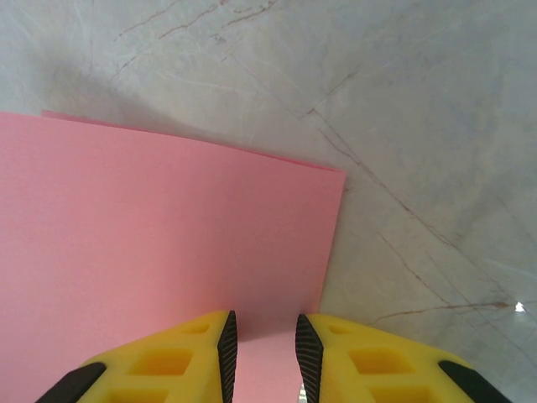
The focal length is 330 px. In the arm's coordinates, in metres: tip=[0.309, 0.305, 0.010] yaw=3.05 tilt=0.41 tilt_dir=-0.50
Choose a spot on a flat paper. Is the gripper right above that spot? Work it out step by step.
Flat paper: pixel (168, 227)
Spot straight below the gripper: (269, 327)
Error right in the image ~ -0.029 m
Error up in the image ~ 0.027 m
Image right, in the arm's axes = (cos(yaw), sin(yaw)) = (cos(3.05), sin(3.05)) = (-0.996, 0.091)
Image up, in the arm's axes = (-sin(yaw), cos(yaw)) = (-0.091, -0.996)
Move = error right * image right + error up * image up = -0.029 * (-0.996, 0.091) + 0.027 * (-0.091, -0.996) = (0.026, -0.030) m
Goal = tip + move = (0.309, 0.305) + (0.026, -0.030) = (0.335, 0.275) m
Length of the move = sqrt(0.026**2 + (-0.030)**2) = 0.040 m
Lined up (within 0.02 m)? 0.040 >= 0.02, so no
